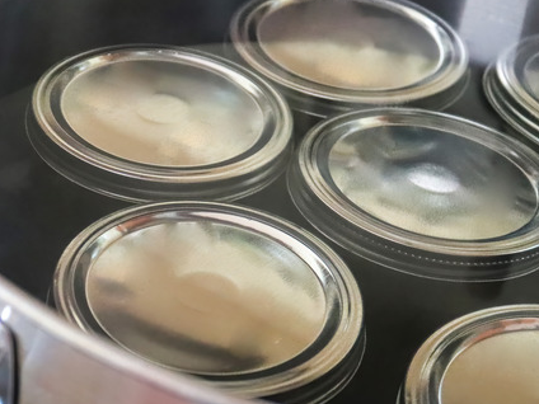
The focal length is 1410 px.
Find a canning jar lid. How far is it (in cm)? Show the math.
Location: (218, 299)
Opposite edges: (65, 253), (362, 339)
Size in the image = √((362 − 65)² + (339 − 253)²) = 309 px
Actual size ≈ 7.2 cm
Distance = focal length × actual size ÷ size in the image = 1410 × 7.2 ÷ 309 = 32.9 cm
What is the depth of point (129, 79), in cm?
39.2
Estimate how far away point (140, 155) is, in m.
0.362
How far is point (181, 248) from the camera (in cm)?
33.9
